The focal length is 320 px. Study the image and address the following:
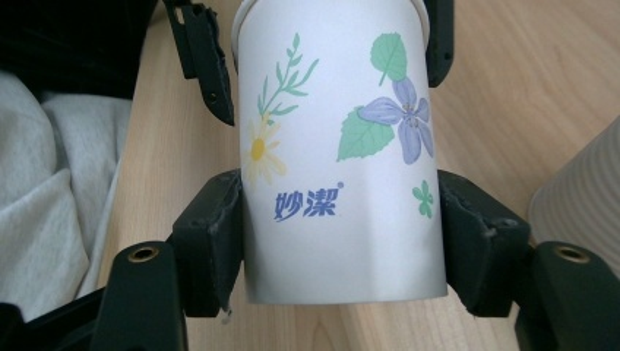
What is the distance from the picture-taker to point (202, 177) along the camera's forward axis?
22.3 centimetres

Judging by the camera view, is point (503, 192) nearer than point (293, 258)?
No

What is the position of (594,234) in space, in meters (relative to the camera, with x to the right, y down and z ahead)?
(0.127, 0.027, 0.141)

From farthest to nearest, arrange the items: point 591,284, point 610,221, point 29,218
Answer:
point 29,218 > point 610,221 > point 591,284

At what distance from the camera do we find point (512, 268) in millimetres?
66

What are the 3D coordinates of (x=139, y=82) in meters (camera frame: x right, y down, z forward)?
(-0.152, -0.083, 0.283)

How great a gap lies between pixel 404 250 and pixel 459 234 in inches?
0.62

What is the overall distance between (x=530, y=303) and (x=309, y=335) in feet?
0.41

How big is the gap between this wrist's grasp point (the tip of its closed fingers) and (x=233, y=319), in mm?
106

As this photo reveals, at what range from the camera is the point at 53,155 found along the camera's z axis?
23.2cm

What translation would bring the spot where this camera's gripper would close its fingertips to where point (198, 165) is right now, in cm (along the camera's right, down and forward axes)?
(-8.9, -1.3, 11.7)

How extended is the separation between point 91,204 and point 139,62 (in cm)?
17.1

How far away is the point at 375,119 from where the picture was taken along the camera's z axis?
0.07m

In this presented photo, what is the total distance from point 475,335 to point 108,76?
0.35 metres

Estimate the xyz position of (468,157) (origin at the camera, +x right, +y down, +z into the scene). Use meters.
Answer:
(0.106, -0.012, 0.211)

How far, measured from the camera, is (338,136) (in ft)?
0.23

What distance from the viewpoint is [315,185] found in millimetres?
71

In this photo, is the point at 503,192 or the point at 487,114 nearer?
the point at 503,192

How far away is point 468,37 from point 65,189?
1.095 ft

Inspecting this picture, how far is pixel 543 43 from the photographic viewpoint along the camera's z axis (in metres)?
0.26

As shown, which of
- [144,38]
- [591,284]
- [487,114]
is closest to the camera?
[591,284]

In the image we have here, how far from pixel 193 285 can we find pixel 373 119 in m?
0.05

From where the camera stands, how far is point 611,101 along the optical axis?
224 mm

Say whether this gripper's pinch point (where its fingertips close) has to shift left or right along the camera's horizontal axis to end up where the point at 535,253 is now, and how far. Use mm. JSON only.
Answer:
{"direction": "right", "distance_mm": 36}

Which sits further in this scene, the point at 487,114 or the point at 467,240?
the point at 487,114

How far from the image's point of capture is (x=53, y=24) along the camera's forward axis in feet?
0.85

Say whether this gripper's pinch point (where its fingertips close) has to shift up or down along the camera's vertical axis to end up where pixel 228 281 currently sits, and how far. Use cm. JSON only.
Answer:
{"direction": "down", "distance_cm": 1.9}
